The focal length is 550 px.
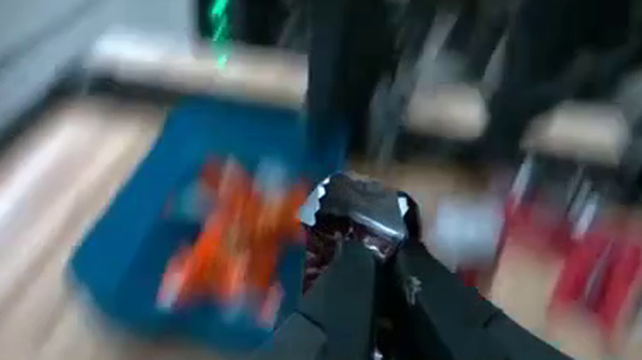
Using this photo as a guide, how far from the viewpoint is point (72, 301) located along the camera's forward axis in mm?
476

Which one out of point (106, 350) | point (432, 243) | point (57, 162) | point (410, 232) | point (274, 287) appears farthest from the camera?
point (57, 162)

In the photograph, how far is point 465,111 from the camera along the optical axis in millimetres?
745

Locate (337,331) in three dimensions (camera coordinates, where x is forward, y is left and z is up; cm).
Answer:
(6.9, -0.2, -1.9)

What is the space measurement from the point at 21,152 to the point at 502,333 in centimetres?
66.9

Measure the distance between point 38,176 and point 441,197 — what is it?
441mm

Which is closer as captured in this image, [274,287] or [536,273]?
[274,287]

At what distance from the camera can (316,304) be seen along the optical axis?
77mm

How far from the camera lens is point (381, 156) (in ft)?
2.146

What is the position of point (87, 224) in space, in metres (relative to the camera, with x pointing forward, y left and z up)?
(0.549, 0.230, -0.044)

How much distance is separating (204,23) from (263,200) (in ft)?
6.030

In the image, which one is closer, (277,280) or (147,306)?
(147,306)

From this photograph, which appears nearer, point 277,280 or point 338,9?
point 338,9

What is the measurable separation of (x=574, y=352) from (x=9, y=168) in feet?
1.952

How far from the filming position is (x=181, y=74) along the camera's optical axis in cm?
77.6

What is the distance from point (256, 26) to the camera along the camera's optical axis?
6.923 feet

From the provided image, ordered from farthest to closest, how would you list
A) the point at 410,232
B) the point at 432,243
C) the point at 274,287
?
1. the point at 274,287
2. the point at 432,243
3. the point at 410,232

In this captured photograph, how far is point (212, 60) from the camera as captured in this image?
82.0 cm

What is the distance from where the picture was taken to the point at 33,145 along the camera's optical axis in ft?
2.107

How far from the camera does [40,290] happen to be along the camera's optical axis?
0.482 metres

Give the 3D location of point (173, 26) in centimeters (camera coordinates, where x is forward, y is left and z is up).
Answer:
(296.2, 78.9, 82.1)

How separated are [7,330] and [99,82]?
14.80 inches

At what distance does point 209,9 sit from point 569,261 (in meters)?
1.924
